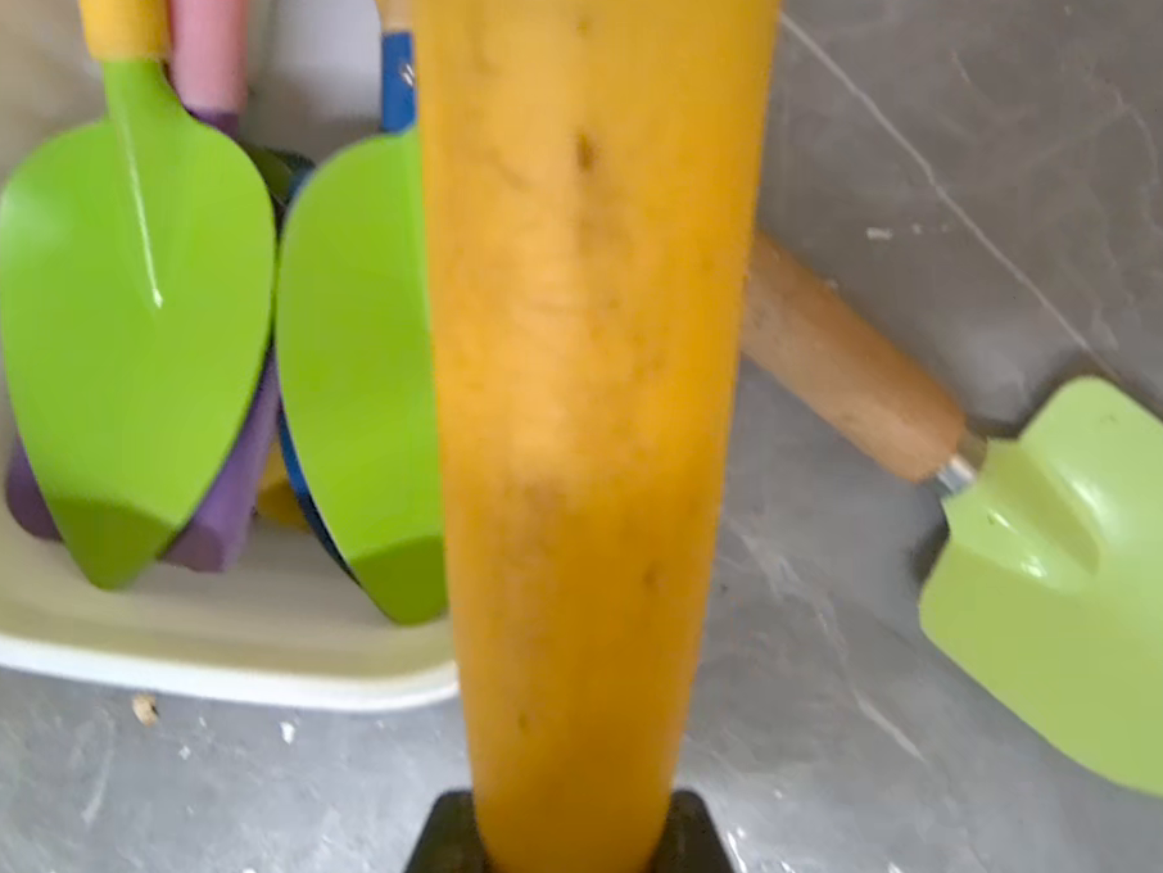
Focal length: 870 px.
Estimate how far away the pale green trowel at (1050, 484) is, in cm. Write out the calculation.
True size ≈ 7.2 cm
Edge pixels: (929, 636), (1124, 393)
Size in pixels = √((1124 - 929)² + (636 - 393)²) = 312 px
Depth = focal length · true size / size in pixels = 870 · 7.2 / 312 = 20.1 cm
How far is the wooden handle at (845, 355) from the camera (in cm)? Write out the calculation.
True size ≈ 2.2 cm
Edge pixels: (806, 403), (870, 326)
Size in pixels = √((870 - 806)² + (403 - 326)²) = 100 px
Depth = focal length · true size / size in pixels = 870 · 2.2 / 100 = 19.1 cm
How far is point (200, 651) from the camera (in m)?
0.177
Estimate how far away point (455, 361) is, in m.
0.066
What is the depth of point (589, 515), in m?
0.066
